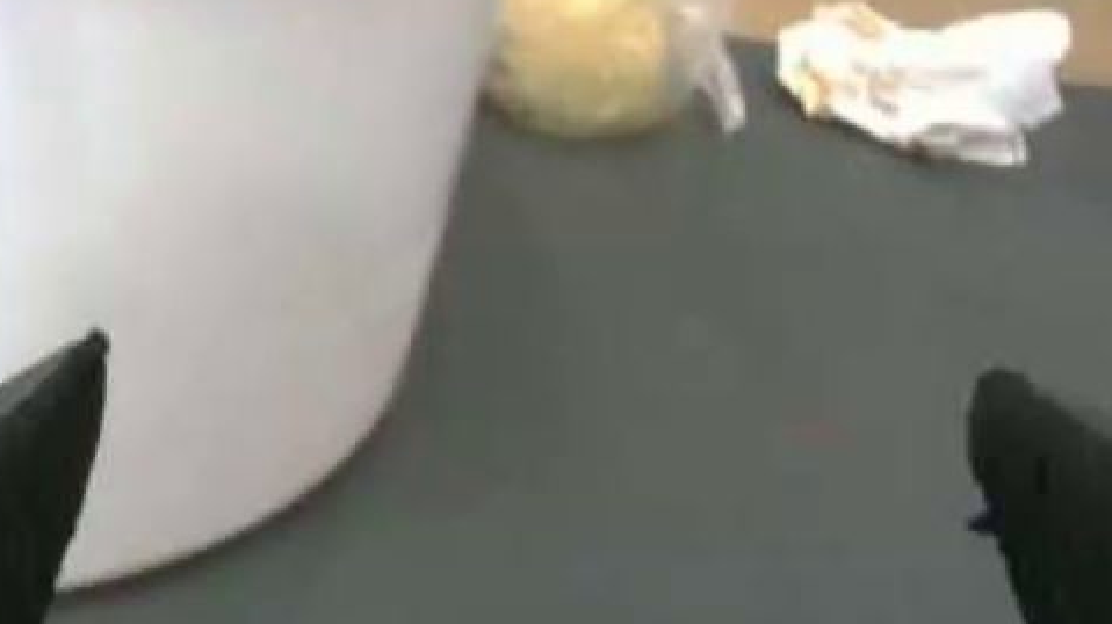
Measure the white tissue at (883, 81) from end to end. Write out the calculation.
Physical span: about 10.1 cm
Opposite edges: (778, 77), (1056, 90)
Span in pixels = sqrt((1056 - 778)^2 + (90 - 77)^2) = 278 px
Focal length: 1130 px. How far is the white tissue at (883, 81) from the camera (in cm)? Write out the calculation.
Distance = focal length * physical span / span in pixels = 1130 * 10.1 / 278 = 41.1 cm
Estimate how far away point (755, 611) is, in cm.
20.9
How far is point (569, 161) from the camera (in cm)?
35.7
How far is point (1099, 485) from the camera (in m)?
0.106
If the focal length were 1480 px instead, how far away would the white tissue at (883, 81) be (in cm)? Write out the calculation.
Distance = focal length * physical span / span in pixels = 1480 * 10.1 / 278 = 53.8 cm
